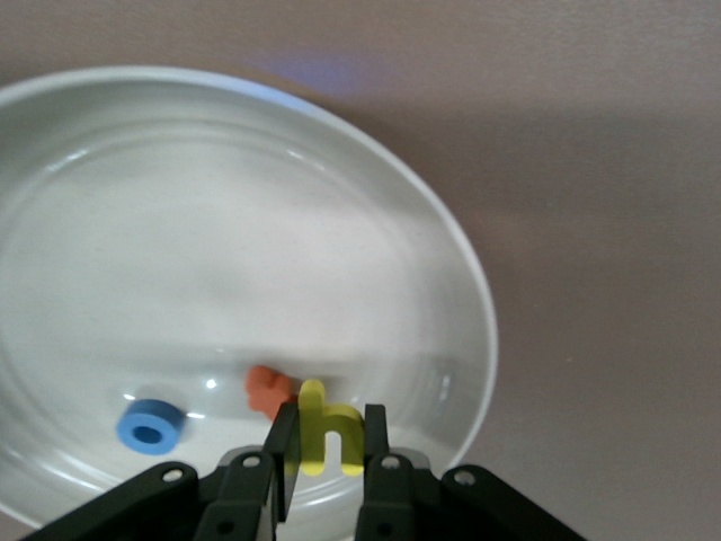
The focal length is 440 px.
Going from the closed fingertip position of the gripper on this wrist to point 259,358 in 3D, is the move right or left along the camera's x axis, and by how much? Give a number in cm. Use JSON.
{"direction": "left", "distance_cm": 2.9}

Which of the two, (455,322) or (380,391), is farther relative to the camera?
(380,391)

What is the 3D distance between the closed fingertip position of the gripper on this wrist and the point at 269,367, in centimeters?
3.5

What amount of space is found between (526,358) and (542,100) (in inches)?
3.98

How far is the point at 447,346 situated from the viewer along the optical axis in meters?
0.16

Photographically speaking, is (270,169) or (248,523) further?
(270,169)

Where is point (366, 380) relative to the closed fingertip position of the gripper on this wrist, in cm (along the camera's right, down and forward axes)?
(1.2, -1.6, 1.1)

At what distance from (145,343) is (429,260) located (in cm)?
10.9

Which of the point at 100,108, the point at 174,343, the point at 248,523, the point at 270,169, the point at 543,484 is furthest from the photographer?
the point at 543,484

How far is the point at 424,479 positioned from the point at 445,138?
0.10m

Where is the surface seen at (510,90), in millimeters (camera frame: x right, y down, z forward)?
(45, -56, 133)

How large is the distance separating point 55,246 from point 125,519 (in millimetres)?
92

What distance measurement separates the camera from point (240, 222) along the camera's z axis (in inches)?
5.66

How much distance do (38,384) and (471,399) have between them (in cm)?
16.3

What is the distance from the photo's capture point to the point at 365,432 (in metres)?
0.14

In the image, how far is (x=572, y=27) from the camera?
0.13 m

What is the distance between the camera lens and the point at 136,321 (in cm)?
15.8

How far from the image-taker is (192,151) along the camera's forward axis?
0.433 feet

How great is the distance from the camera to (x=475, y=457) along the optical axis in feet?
0.67

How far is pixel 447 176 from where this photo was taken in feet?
0.47

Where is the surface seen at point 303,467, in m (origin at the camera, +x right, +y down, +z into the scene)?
(-0.020, 0.065, 0.144)

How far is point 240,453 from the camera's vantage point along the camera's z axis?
123 mm

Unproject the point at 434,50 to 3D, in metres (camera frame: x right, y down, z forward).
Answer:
(0.021, -0.065, 0.127)

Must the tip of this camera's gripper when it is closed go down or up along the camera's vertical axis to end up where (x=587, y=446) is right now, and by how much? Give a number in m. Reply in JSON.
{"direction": "down", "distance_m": 0.024}

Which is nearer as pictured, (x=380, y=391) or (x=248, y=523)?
(x=248, y=523)

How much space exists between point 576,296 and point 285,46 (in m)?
0.14

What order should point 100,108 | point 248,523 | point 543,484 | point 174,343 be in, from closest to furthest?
1. point 248,523
2. point 100,108
3. point 174,343
4. point 543,484
